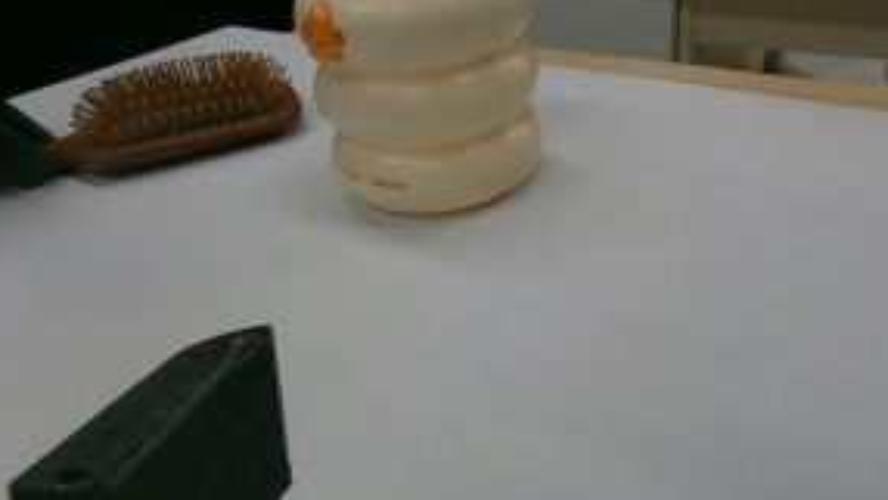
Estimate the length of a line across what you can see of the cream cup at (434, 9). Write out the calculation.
Actual span ≈ 9.5 cm
Edges: (296, 9), (529, 9)
Span in pixels = 529 - 296 = 233 px
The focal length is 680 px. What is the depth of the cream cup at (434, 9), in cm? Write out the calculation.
Distance = focal length * actual span / span in pixels = 680 * 9.5 / 233 = 27.7 cm
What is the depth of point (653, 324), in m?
0.238
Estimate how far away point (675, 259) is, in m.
0.270
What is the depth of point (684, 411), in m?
0.204
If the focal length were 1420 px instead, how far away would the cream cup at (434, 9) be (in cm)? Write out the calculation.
Distance = focal length * actual span / span in pixels = 1420 * 9.5 / 233 = 57.9 cm
